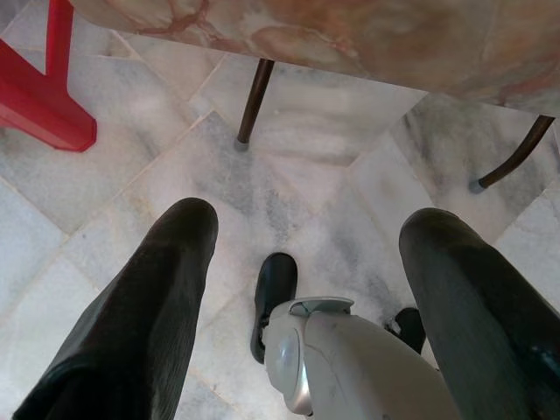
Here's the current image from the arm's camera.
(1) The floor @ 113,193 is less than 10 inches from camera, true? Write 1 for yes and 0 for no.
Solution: 0
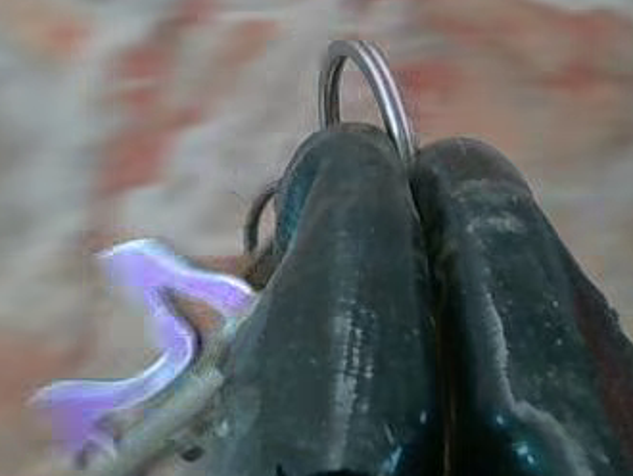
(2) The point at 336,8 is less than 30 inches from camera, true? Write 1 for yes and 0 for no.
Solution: 1
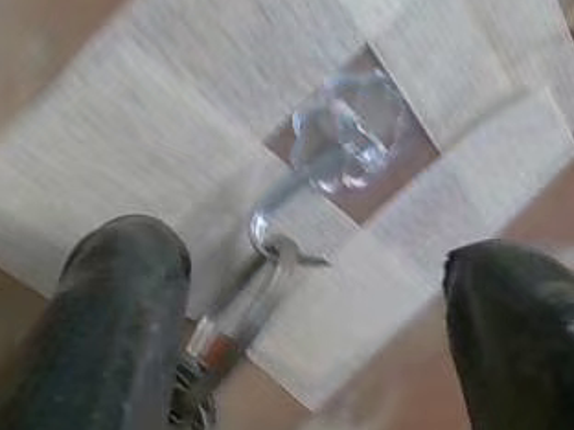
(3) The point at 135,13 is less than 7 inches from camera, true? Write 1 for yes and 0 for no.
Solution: 1
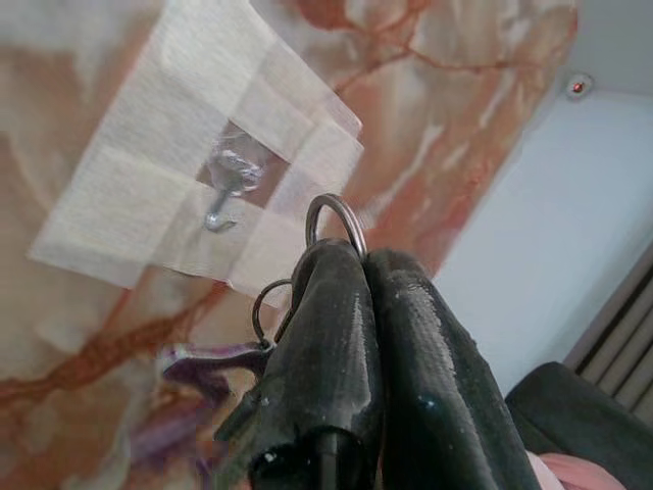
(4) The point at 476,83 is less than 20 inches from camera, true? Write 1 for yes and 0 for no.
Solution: 1
